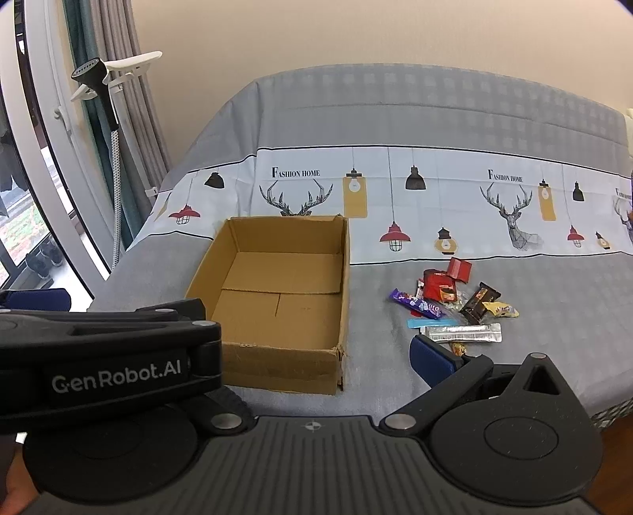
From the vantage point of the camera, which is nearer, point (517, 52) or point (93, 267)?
point (517, 52)

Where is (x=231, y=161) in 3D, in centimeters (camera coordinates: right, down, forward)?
(-24.7, -31.5, 80.3)

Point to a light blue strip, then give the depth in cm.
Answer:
(421, 324), 55.5 cm

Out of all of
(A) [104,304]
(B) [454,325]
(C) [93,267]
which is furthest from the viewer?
(C) [93,267]

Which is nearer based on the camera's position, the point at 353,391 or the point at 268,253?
the point at 353,391

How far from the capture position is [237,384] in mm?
497

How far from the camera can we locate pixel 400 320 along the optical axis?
0.571m

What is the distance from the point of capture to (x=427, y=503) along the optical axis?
0.034 m

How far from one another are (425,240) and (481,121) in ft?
1.352

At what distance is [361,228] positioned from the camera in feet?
2.440

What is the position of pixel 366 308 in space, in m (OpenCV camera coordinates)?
(0.107, 0.082, 0.608)

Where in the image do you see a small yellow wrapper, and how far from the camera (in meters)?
(501, 310), 0.527 meters

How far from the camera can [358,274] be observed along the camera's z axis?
690 millimetres

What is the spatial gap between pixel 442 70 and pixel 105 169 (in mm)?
1164

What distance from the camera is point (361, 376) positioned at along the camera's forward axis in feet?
1.614

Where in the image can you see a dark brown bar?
(477, 303)

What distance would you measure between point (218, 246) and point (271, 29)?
2.474ft

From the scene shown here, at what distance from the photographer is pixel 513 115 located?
2.157 ft

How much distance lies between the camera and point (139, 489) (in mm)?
33

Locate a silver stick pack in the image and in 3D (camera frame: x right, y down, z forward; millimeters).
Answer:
[463,333], at (285, 123, 512)

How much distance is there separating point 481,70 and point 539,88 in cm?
20.5
